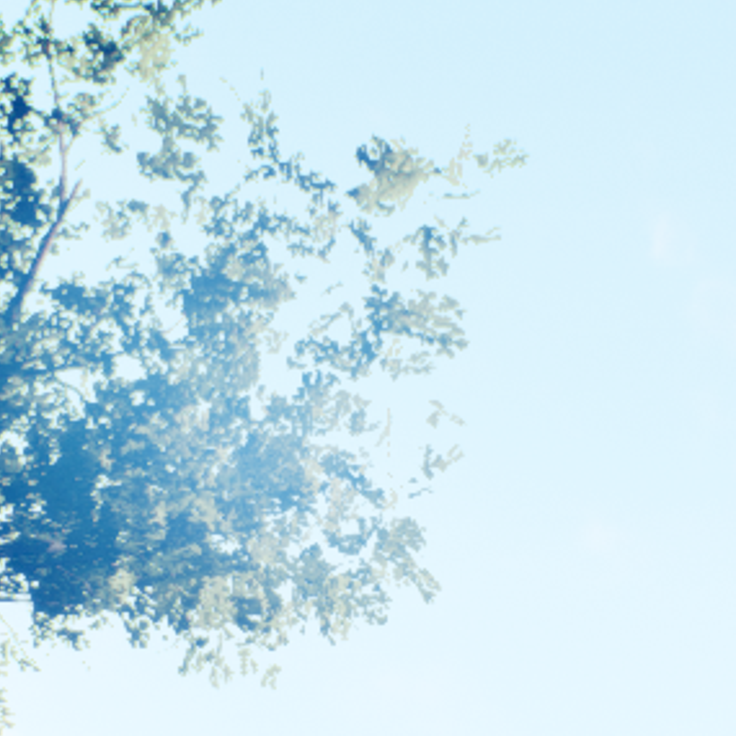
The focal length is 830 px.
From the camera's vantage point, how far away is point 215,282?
13.1 meters

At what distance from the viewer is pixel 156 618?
18342 mm

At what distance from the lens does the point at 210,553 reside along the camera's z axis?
14355 millimetres

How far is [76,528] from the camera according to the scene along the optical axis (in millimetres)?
14727

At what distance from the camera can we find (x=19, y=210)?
13137mm
